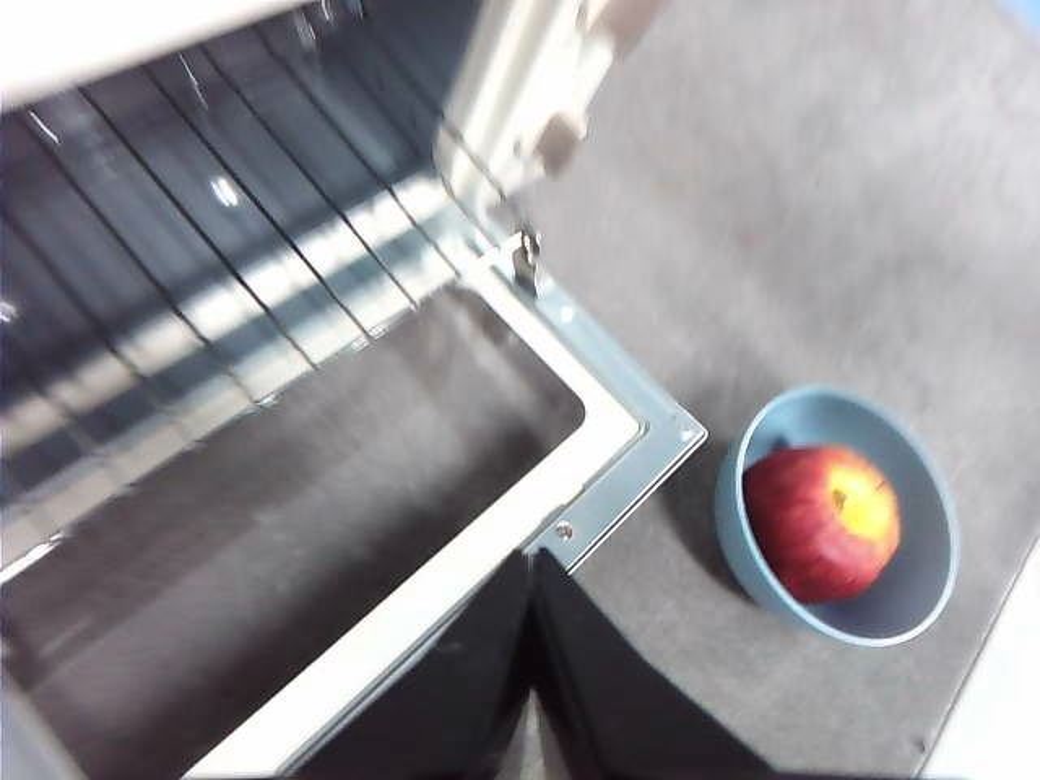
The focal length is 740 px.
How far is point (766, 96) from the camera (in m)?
0.539
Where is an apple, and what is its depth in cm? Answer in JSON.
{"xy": [821, 504], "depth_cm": 33.4}
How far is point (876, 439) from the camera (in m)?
0.386
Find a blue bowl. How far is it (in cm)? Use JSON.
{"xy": [907, 597], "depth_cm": 35.6}
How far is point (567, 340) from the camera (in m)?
0.371
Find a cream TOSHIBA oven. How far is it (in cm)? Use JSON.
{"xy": [304, 385], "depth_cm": 34.6}
